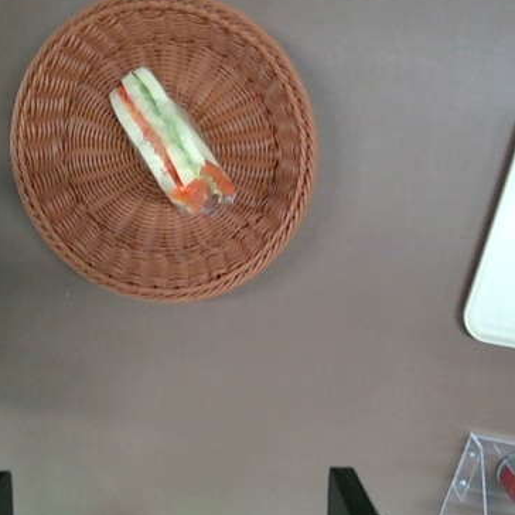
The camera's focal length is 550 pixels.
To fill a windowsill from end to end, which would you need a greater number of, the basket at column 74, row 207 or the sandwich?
the sandwich
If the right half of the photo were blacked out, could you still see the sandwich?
yes
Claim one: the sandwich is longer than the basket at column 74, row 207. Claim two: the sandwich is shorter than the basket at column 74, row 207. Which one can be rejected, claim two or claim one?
claim one
